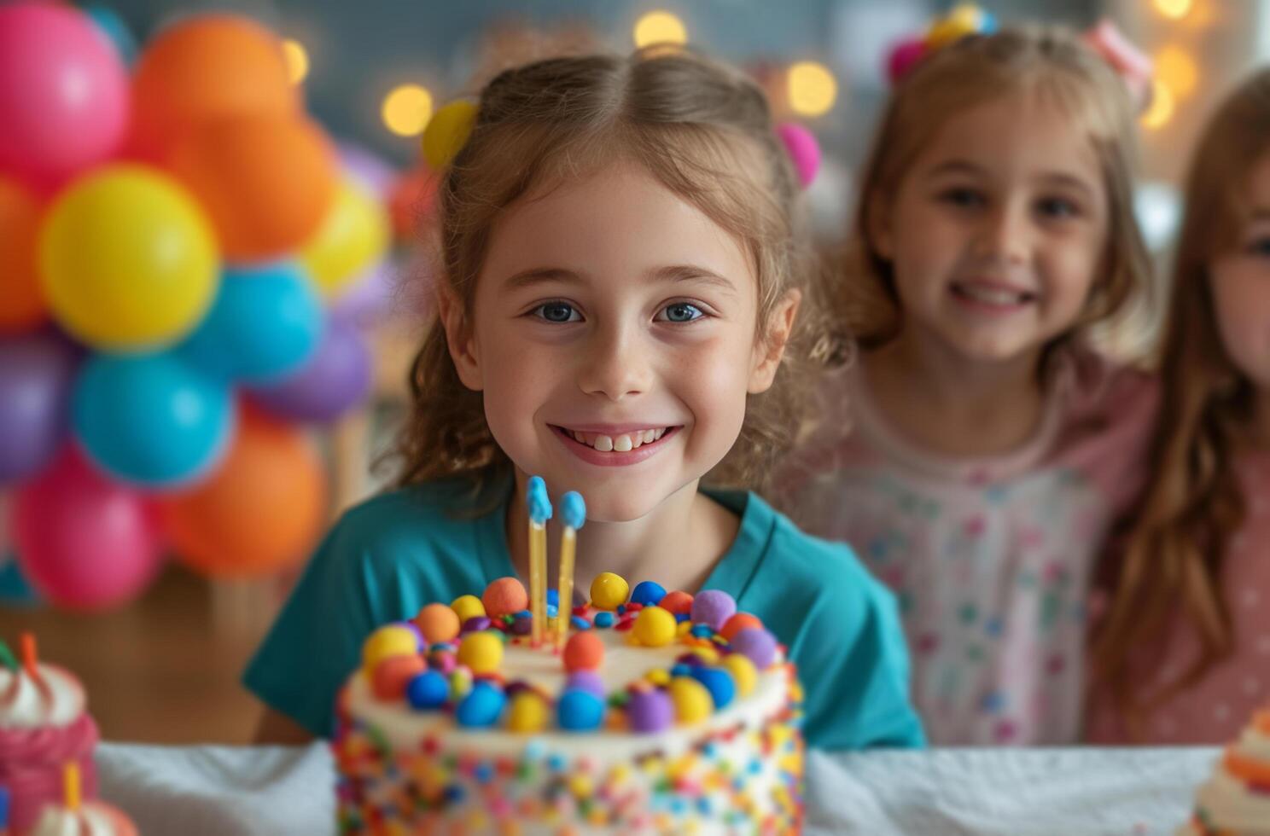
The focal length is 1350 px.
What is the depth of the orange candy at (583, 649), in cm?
69.1
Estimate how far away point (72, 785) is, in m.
0.670
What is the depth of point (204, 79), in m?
2.184
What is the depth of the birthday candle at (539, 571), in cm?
73.8
